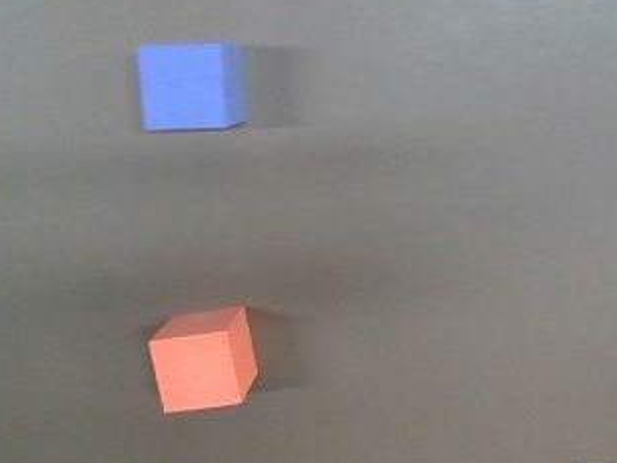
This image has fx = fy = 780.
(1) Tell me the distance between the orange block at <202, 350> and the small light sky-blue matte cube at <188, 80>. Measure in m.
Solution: Approximately 0.203 m
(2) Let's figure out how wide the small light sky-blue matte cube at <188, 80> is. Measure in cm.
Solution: Approximately 7.2 cm
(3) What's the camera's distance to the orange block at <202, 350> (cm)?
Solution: Approximately 58.7 cm
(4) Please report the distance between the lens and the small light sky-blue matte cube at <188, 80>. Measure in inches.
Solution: Approximately 21.4 in
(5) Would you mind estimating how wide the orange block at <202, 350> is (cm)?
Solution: Approximately 7.5 cm
